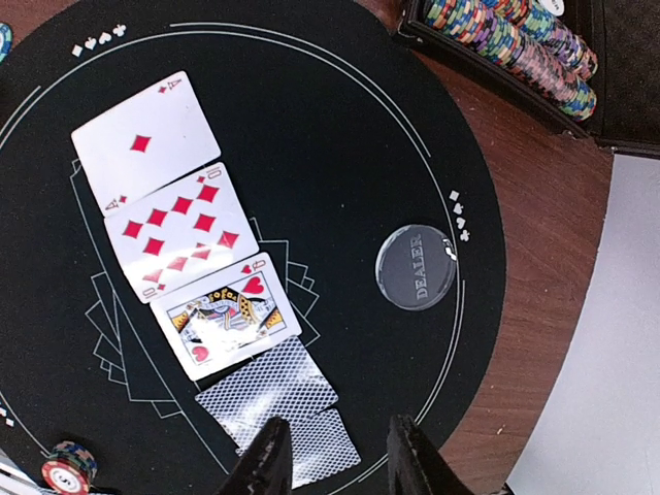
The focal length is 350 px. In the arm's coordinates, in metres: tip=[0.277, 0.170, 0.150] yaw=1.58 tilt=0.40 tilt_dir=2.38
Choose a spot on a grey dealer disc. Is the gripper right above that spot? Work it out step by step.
Grey dealer disc: pixel (415, 266)
Where the gripper would land: (278, 306)
Error right in the picture ~ 0.095 m
Error up in the picture ~ 0.020 m
Picture right, in the arm's axes = (cos(yaw), sin(yaw)) = (cos(1.58), sin(1.58)) = (-0.009, 1.000)
Picture up, in the arm's axes = (-sin(yaw), cos(yaw)) = (-1.000, -0.009)
Move = error right * picture right + error up * picture up = 0.095 * (-0.009, 1.000) + 0.020 * (-1.000, -0.009) = (-0.021, 0.095) m
New position = tip + move = (0.277, 0.170) + (-0.021, 0.095) = (0.256, 0.265) m
Distance to move = sqrt((-0.021)**2 + 0.095**2) = 0.097 m
Lined up (within 0.02 m)? 0.097 >= 0.02, so no
